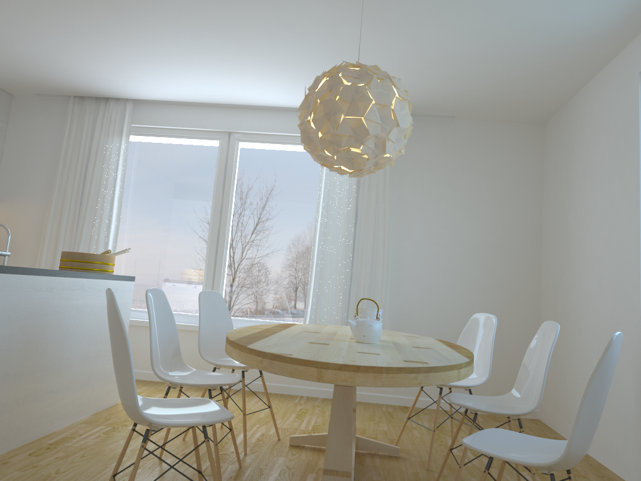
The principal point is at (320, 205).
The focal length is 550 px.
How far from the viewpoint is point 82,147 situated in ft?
18.2

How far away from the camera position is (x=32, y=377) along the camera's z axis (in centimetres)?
305

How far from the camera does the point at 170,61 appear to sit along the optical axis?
4520 millimetres

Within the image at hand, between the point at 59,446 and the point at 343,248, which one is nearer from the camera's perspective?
the point at 59,446

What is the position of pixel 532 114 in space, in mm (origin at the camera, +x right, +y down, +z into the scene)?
(1934, -832, 5056)

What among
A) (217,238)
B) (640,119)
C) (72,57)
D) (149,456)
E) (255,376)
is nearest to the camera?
(149,456)

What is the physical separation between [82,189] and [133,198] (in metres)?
0.49

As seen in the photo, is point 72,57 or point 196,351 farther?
point 196,351

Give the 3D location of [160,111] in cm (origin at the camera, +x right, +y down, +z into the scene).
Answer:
(-162, -96, 562)

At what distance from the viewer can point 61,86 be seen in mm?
5372

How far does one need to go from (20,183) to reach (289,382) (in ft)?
11.0

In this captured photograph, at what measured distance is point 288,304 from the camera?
5.31m

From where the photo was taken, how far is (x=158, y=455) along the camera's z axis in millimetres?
3018

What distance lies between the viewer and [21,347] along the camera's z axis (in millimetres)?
2930

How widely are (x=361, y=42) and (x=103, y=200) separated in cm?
306

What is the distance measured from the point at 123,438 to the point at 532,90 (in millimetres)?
3899

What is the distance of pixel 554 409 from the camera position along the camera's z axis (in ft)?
14.8

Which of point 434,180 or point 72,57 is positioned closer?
point 72,57

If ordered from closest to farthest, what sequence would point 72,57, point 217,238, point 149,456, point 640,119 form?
1. point 149,456
2. point 640,119
3. point 72,57
4. point 217,238

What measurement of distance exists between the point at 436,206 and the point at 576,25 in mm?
2192

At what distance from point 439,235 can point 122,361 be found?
3788 mm

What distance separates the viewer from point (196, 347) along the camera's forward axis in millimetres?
5218

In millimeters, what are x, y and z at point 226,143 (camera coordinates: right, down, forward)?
(-942, -622, 5578)
